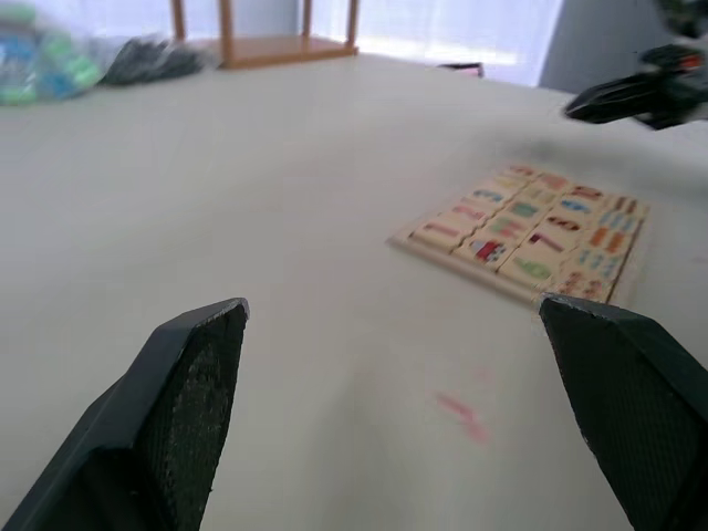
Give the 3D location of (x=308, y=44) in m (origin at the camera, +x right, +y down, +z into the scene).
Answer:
(-0.085, -0.398, 0.790)

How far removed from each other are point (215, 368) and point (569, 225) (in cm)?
28.4

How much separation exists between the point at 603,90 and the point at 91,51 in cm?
54.4

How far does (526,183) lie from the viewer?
0.358m

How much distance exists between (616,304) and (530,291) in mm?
46

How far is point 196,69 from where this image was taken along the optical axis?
23.36 inches

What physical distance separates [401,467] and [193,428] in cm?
9.7

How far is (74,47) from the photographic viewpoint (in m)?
0.469

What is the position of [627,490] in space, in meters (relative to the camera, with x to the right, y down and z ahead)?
(0.045, 0.038, 0.071)

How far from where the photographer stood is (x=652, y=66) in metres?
0.377

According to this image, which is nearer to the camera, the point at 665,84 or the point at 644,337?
the point at 644,337

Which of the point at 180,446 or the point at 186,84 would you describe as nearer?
the point at 180,446

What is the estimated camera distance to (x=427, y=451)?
0.152 metres

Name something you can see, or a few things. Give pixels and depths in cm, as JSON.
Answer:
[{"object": "board", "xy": [521, 228], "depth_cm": 29.1}]

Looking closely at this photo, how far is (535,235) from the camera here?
0.934ft

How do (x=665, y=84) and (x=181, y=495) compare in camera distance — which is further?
(x=665, y=84)

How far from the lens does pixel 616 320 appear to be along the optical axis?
76 mm

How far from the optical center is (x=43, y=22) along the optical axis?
0.461 m
